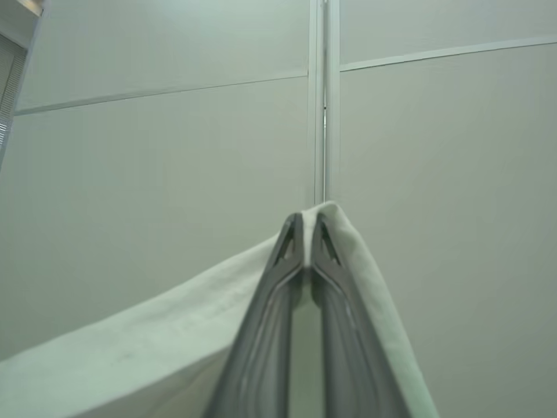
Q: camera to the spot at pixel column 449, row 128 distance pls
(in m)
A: 0.576 meters
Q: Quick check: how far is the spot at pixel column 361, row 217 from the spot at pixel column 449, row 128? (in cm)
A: 27.4 centimeters
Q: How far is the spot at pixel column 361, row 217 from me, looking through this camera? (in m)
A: 0.598 meters
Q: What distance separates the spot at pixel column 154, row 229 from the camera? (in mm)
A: 723 millimeters
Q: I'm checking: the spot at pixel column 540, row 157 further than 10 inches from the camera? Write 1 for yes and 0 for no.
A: 1
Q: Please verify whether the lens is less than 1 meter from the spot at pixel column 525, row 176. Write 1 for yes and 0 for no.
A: 1
